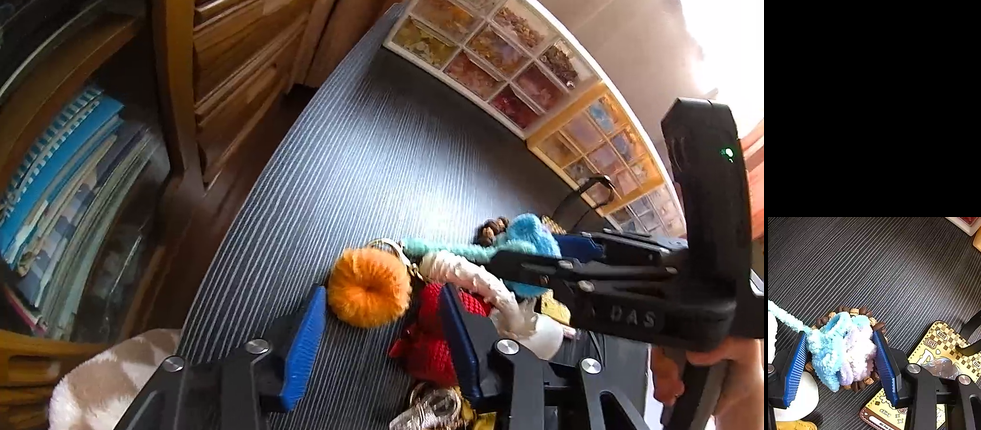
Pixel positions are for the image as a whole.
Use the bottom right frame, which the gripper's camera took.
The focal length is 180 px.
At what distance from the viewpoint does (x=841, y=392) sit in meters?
0.14

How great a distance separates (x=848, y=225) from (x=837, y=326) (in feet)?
0.34

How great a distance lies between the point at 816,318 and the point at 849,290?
1.39 inches

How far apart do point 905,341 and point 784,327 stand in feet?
0.33

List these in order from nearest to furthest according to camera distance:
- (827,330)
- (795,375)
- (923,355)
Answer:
(795,375), (827,330), (923,355)

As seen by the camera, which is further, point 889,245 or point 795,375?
point 889,245

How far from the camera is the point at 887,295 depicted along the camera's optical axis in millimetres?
144

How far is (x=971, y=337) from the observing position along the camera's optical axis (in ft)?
0.47

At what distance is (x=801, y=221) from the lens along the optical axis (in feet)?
0.48

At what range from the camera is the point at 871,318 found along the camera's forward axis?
139 mm

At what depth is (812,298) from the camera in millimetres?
141

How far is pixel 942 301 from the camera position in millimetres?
146

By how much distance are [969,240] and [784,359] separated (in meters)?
0.19

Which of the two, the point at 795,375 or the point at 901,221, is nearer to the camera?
the point at 795,375

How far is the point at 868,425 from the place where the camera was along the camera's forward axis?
0.14 meters

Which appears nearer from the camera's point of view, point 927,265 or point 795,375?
point 795,375

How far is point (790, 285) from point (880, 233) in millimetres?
95

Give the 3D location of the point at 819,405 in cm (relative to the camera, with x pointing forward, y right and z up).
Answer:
(13.5, -4.3, -7.1)

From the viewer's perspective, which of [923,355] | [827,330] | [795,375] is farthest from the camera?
[923,355]

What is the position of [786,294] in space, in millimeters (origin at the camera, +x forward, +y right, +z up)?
(140, -77, 24)

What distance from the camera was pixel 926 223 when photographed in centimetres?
15.1

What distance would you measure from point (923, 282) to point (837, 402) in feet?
0.40

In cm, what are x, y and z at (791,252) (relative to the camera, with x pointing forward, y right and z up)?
(14.3, -7.7, 6.6)
